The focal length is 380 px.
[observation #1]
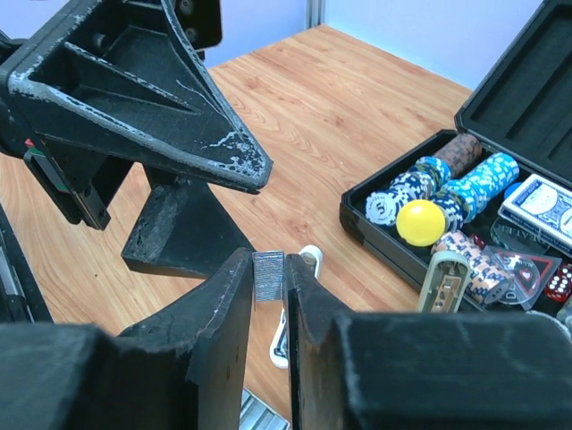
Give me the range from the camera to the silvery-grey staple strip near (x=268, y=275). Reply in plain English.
The distance between the lens and the silvery-grey staple strip near (x=268, y=275) is 5.8 inches.
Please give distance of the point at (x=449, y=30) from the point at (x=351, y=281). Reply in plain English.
The real-world distance between the point at (x=449, y=30) and the point at (x=351, y=281) is approximately 19.6 inches.
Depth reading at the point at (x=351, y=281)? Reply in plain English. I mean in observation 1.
In camera coordinates, the point at (x=351, y=281) has a depth of 16.2 inches.
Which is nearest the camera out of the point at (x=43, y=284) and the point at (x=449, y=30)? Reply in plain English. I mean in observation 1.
In the comparison between the point at (x=43, y=284) and the point at (x=449, y=30), the closer to the camera is the point at (x=43, y=284).
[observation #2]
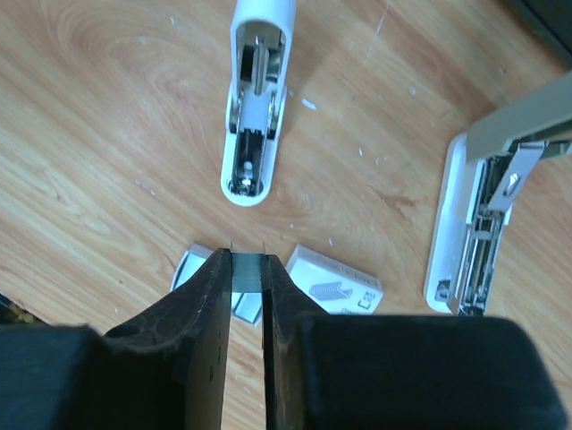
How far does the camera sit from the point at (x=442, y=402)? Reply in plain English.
The depth of the point at (x=442, y=402) is 1.2 inches.
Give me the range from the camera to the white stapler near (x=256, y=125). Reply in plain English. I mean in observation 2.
The range from the camera to the white stapler near (x=256, y=125) is 7.3 inches.
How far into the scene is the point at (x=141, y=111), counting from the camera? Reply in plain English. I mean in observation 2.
The point at (x=141, y=111) appears at a camera distance of 7.9 inches.
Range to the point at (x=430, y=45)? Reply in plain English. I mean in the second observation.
The point at (x=430, y=45) sits 7.7 inches from the camera.
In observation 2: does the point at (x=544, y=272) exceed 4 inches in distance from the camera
yes
